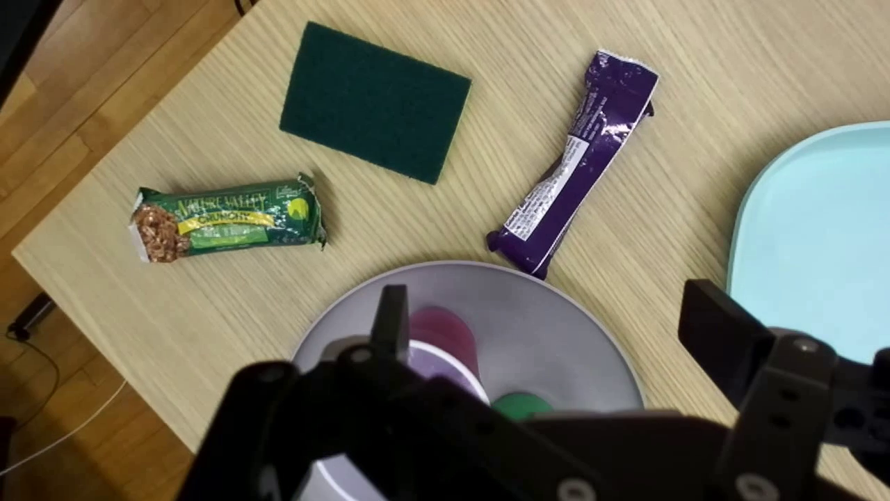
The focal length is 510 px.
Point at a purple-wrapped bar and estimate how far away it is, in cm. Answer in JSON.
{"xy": [591, 154], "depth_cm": 29.8}
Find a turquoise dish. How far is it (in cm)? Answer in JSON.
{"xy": [821, 230], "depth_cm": 32.3}
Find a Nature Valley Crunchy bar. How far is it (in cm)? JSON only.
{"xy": [230, 222], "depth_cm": 33.5}
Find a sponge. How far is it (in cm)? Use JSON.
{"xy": [376, 104], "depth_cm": 31.9}
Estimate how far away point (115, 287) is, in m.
0.381
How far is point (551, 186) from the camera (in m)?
0.306
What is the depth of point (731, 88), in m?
0.315
